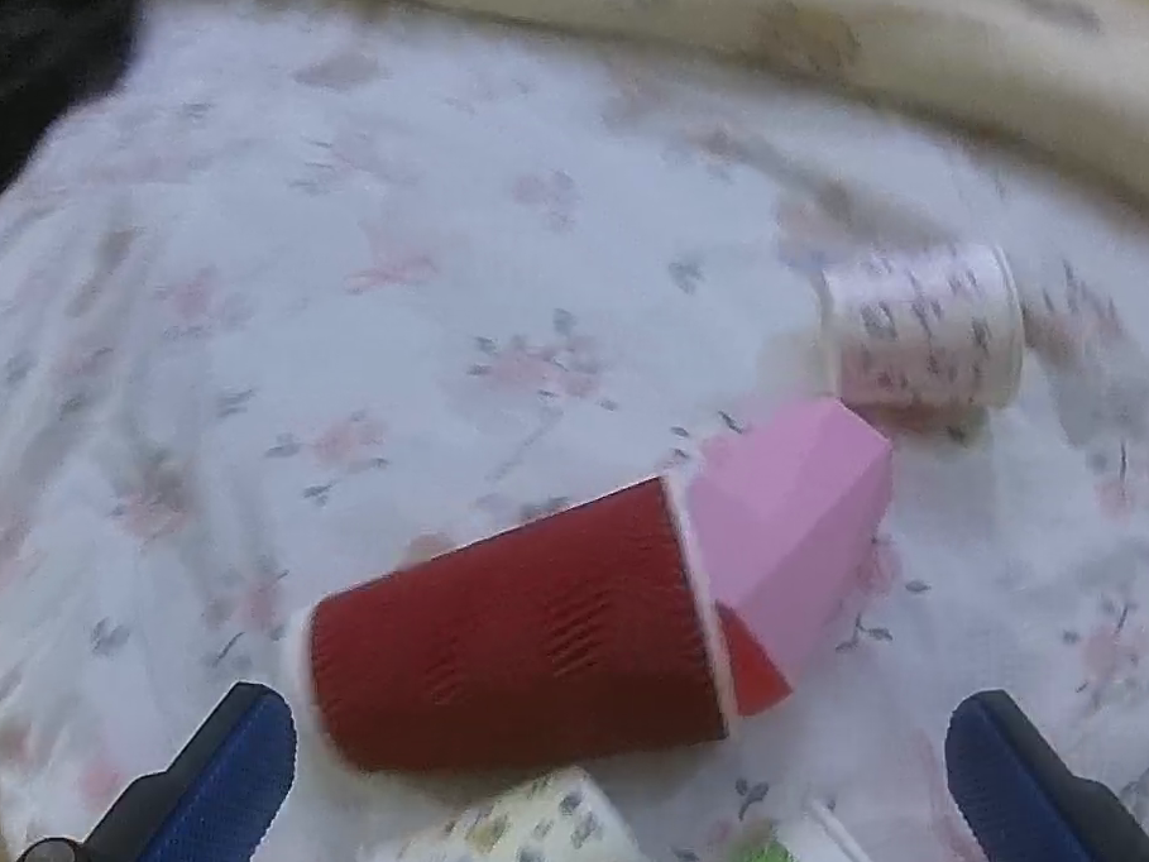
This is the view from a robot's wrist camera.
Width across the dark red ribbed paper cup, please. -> about 6.7 centimeters
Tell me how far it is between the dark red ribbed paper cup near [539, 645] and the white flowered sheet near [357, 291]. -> about 23.0 centimeters
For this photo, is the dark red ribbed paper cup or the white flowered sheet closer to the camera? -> the dark red ribbed paper cup
